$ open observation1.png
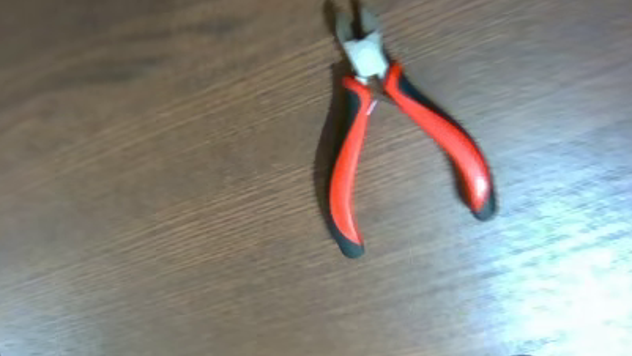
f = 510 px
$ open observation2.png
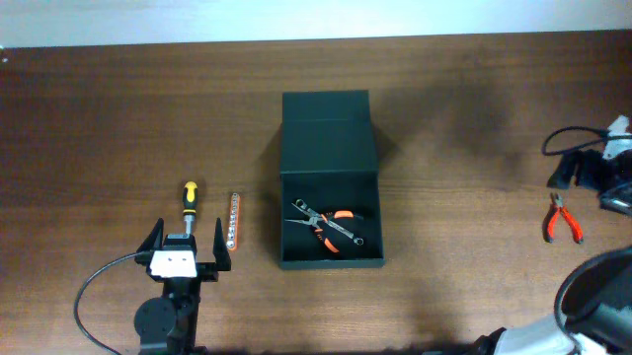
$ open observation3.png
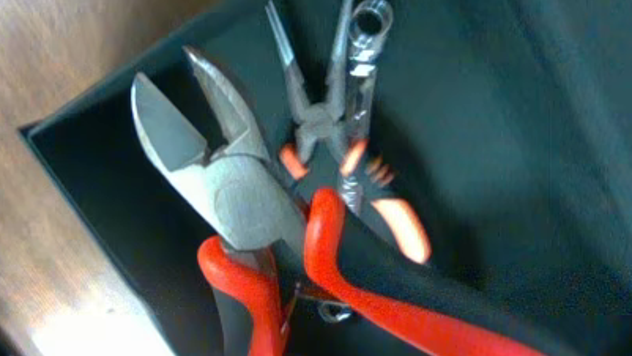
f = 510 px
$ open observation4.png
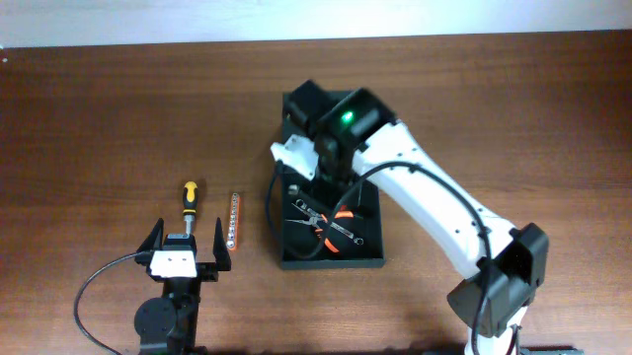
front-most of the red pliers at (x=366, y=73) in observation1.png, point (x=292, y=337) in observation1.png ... The red pliers at (x=366, y=73) in observation1.png
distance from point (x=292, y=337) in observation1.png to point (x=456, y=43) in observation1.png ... 6.4 inches
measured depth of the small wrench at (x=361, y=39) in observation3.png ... 9.7 inches
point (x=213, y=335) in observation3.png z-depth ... 9.6 inches
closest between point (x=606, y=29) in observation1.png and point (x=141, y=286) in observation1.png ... Point (x=606, y=29) in observation1.png
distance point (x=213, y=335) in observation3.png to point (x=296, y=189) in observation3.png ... 3.4 inches
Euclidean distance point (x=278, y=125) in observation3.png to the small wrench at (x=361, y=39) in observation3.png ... 2.3 inches
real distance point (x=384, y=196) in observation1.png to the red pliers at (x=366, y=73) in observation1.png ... 2.3 inches
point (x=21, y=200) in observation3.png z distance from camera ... 11.3 inches
